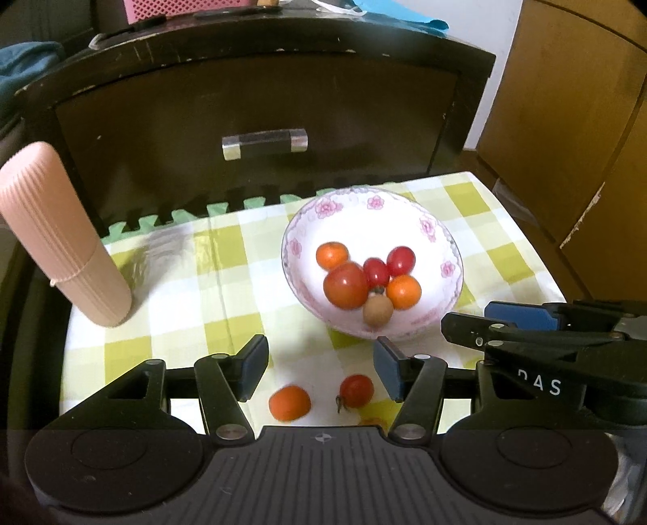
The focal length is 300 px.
Ignore everything else; how wide is the orange fruit seen at (x=403, y=290) (centimeters)?
3.1
Which sits in front relative to the camera, the red tomato seen at (x=400, y=261) or the wooden board seen at (x=549, y=146)?
red tomato
The orange fruit seen at (x=403, y=290) to the wooden board seen at (x=549, y=146), how far (centimeters)?
70.4
I'm wondering how far the metal handle seen at (x=277, y=141) is from the red tomato seen at (x=400, y=261). In centimeters, please.
17.6
